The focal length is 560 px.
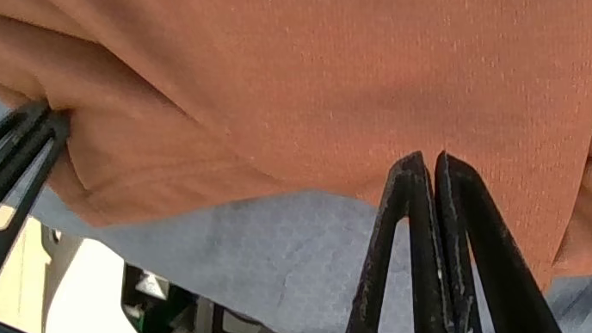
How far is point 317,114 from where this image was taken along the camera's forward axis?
18.0 cm

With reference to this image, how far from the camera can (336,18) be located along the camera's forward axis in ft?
0.548

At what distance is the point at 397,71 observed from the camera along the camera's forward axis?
16.7cm

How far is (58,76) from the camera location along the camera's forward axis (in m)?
0.206

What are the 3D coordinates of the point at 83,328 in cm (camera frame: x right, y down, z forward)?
(-29.1, 22.7, 82.1)

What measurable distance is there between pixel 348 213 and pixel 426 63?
0.092 meters

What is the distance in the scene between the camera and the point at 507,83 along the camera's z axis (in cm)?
16.3

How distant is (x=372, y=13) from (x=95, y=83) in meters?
0.098

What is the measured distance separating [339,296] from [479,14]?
157 mm

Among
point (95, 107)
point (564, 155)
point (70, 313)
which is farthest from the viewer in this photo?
point (70, 313)

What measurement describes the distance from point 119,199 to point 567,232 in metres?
0.178

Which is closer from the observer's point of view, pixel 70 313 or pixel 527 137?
pixel 527 137

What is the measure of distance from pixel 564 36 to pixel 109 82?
0.149 meters

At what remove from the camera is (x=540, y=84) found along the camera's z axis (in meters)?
0.161

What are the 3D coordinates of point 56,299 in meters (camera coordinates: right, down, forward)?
(-0.322, 0.184, 0.811)

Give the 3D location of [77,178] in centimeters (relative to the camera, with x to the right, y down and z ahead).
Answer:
(-9.0, 0.5, 24.9)

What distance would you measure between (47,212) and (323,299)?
14.1 centimetres

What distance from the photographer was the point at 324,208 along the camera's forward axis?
241mm

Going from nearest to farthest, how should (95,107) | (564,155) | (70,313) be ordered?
(564,155)
(95,107)
(70,313)

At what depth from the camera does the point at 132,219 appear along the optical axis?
0.823 feet

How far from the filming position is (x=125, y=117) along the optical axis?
20.9 centimetres

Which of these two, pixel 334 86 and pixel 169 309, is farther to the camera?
pixel 169 309

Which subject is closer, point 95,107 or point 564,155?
point 564,155
